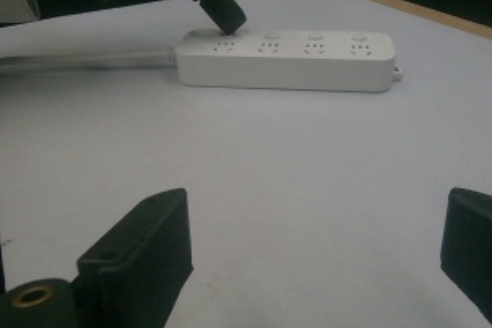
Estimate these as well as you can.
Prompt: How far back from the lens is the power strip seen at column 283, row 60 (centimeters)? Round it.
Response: 31 centimeters or so.

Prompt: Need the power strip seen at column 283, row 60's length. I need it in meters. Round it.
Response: It's about 0.19 meters long.

